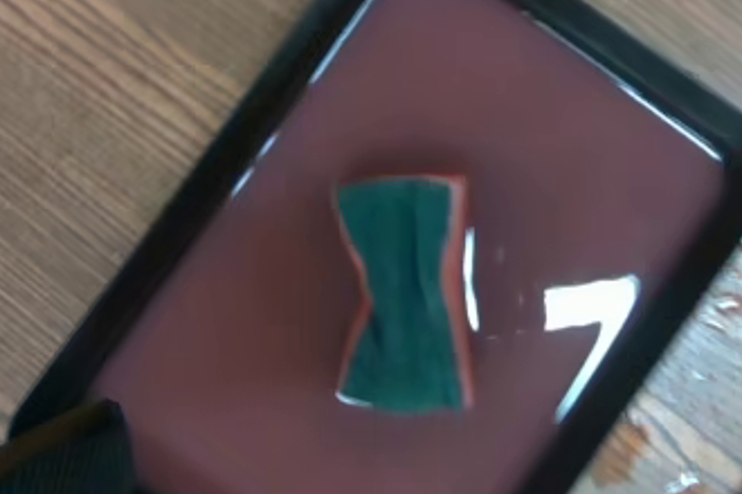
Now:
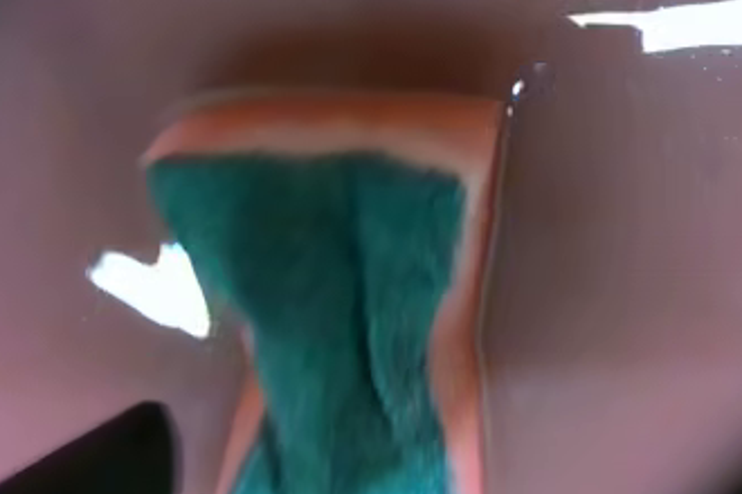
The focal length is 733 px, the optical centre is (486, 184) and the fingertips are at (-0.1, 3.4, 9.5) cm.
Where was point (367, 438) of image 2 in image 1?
[416, 306]
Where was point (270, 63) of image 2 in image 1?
[383, 161]
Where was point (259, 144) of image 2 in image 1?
[378, 179]
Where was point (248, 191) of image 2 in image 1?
[372, 196]
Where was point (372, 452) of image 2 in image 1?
[417, 313]
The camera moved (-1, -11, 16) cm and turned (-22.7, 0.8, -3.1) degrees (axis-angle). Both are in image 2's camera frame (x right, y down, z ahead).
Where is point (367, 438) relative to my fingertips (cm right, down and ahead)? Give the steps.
Match in image 1: (416, 306)
Lens distortion: small
With the camera's turn undone = (416, 306) rotated by (22.7, -0.8, 3.1) degrees = (406, 7)
Parallax in y = 7 - 438 = -431 px
Pixels from centre = 7 - 184 = -177 px
Depth = (focal length * move down - pixels from centre * move ahead) / parallax = (733 * (-11) - (-177) * 16) / (-431) = (-8063 - (-2832)) / (-431) = -5231 / (-431) = 12.1 cm
Right of the camera = (x - centre x) * depth / focal length = (367 - 486) * 12.1 / 733 = -2.0 cm
Down from the camera = (y - centre y) * depth / focal length = (438 - 184) * 12.1 / 733 = 4.2 cm
From the fingertips = (right, down, depth) - fingertips = (-2.0, 4.2, 12.1) - (-0.1, 3.4, 9.5) = (-1.9, 0.8, 2.6) cm
Between the fingers? no
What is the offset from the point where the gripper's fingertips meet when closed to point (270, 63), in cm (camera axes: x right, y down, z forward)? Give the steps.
Match in image 1: (383, 161)
Lens distortion: small
With the camera's turn undone = (383, 161) rotated by (22.7, -0.8, 3.1) degrees = (372, -157)
Parallax in y = -157 - 63 = -220 px
Pixels from centre = -157 - 184 = -341 px
Depth = (focal length * move down - pixels from centre * move ahead) / parallax = (733 * (-11) - (-341) * 16) / (-220) = (-8063 - (-5456)) / (-220) = -2607 / (-220) = 11.8 cm
Right of the camera = (x - centre x) * depth / focal length = (270 - 486) * 11.8 / 733 = -3.5 cm
Down from the camera = (y - centre y) * depth / focal length = (63 - 184) * 11.8 / 733 = -1.9 cm
From the fingertips = (right, down, depth) - fingertips = (-3.5, -1.9, 11.8) - (-0.1, 3.4, 9.5) = (-3.4, -5.3, 2.3) cm
Between the fingers? no
